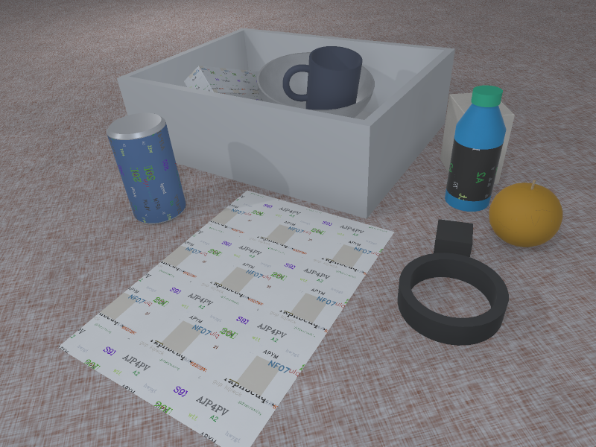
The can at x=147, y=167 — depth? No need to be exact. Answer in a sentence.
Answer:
I'd say 0.52 m.
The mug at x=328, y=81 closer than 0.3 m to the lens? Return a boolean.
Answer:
False
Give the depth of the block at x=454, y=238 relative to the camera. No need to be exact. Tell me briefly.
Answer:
0.46 m, roughly.
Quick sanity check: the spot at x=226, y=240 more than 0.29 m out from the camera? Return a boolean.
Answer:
True
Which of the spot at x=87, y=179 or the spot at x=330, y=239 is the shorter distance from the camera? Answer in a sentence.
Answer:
That would be the spot at x=330, y=239.
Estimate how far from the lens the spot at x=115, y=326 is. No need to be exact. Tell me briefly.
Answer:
Estimated at 0.43 m.
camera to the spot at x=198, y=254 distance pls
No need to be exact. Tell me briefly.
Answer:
Maybe 0.51 m.
